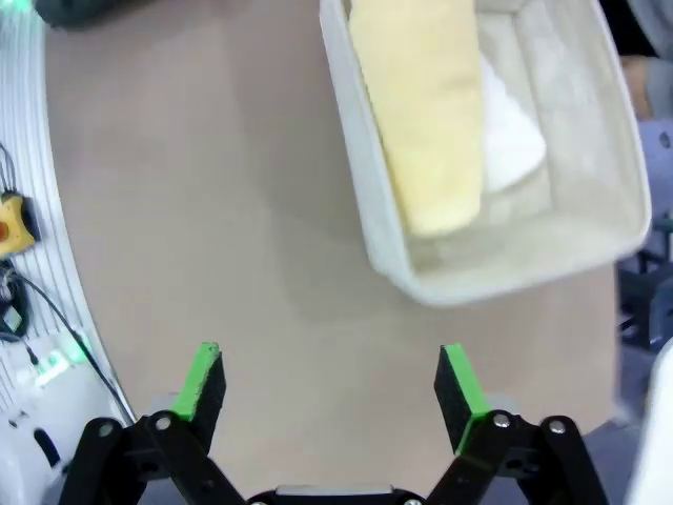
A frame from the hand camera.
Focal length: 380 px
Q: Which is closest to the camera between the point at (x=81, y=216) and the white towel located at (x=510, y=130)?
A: the white towel located at (x=510, y=130)
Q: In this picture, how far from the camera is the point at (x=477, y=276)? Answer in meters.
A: 0.256 meters
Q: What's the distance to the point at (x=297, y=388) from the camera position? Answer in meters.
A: 0.377 meters
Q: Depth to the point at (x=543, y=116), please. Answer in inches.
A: 13.0 inches
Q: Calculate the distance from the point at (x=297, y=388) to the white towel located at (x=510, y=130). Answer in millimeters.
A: 321 millimeters
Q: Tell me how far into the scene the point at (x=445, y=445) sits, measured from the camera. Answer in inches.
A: 15.5 inches
